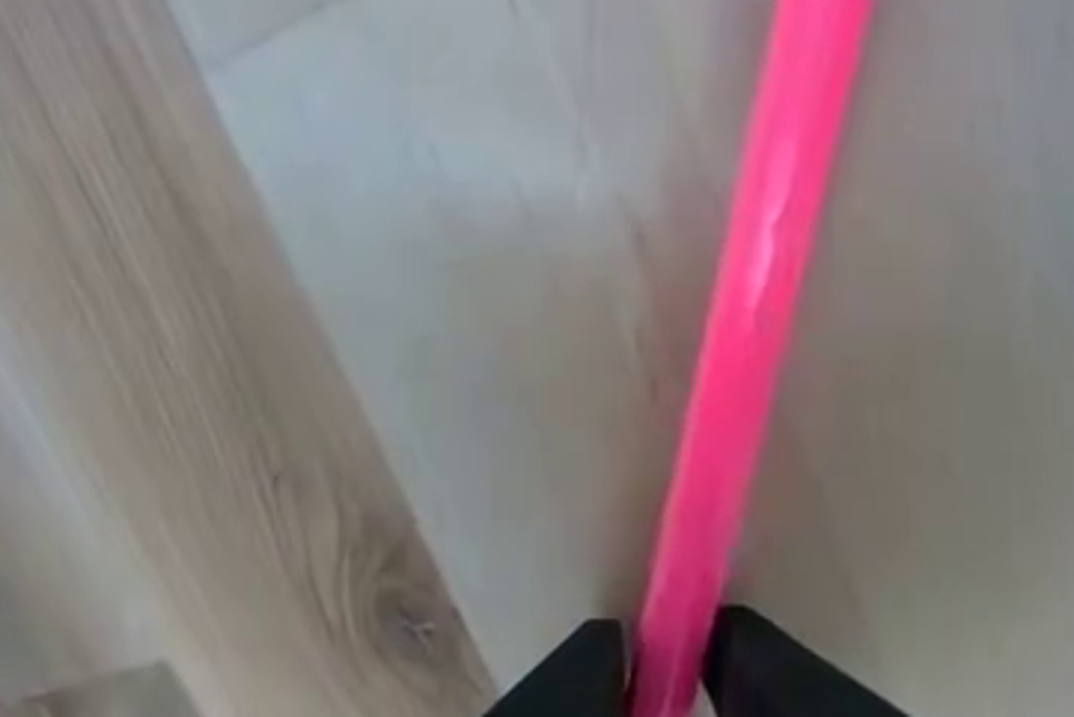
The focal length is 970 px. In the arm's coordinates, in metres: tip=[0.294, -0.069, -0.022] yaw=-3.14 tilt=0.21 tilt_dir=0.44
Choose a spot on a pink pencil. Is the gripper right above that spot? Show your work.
Pink pencil: pixel (739, 340)
Going straight down, the gripper lands at: (679, 666)
Offset right in the image ≈ 0.005 m
Offset up in the image ≈ 0.042 m
Image right, in the arm's axes = (cos(yaw), sin(yaw)) = (cos(-3.14), sin(-3.14)) = (-1.000, -0.002)
Image up, in the arm's axes = (-sin(yaw), cos(yaw)) = (0.002, -1.000)
Move = offset right × image right + offset up × image up = 0.005 × (-1.000, -0.002) + 0.042 × (0.002, -1.000) = (-0.005, -0.042) m
Target = tip + move = (0.294, -0.069) + (-0.005, -0.042) = (0.289, -0.111) m
Distance to move = √((-0.005)² + (-0.042)²) = 0.042 m
Lined up (within 0.02 m)? 0.042 ≥ 0.02, so no
